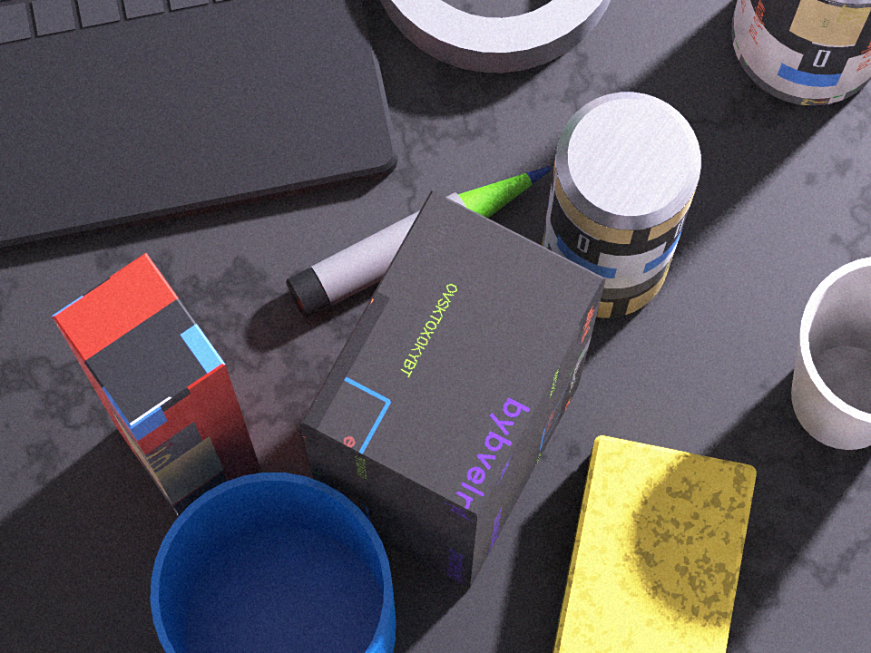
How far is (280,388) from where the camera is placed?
1017 millimetres

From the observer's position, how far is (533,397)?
84.8cm

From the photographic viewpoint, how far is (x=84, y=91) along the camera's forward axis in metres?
1.04

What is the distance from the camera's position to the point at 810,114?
1047 millimetres

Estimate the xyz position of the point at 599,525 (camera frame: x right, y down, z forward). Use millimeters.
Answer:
(64, 78, 972)

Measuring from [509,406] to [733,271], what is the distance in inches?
8.40

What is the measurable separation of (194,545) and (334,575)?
7.4 centimetres

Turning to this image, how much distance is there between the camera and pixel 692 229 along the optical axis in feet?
3.39

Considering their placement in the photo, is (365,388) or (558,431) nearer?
(365,388)

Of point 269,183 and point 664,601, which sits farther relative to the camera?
point 269,183

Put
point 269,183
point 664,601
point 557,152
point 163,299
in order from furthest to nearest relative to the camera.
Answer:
point 269,183 > point 664,601 > point 557,152 > point 163,299

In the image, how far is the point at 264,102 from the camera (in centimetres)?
103.5

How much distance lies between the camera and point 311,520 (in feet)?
3.20

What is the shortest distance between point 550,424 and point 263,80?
0.20 m

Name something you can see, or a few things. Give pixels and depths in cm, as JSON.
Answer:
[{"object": "can", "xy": [622, 194], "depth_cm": 89.7}]

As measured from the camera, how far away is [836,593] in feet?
3.27

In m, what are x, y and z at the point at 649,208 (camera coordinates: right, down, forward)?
(0.077, -0.043, 0.896)

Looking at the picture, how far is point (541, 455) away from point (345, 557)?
0.295 feet
